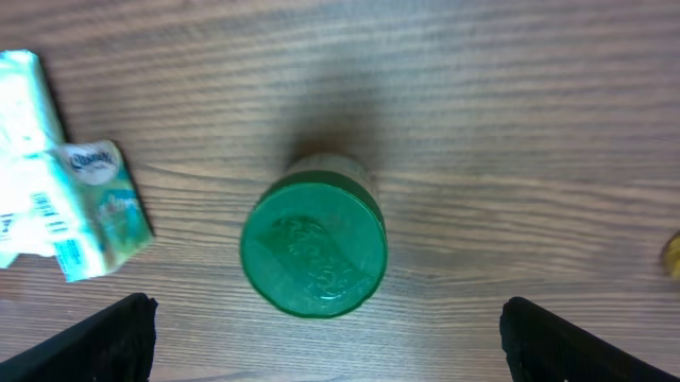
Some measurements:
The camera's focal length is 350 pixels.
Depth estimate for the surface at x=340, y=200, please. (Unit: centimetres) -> 13.4
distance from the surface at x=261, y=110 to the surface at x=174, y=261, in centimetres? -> 12.7
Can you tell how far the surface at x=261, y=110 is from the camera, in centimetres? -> 21.9
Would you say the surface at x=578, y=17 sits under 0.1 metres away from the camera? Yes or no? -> No
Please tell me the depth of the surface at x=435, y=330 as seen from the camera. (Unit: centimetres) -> 25.1
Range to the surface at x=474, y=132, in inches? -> 8.5
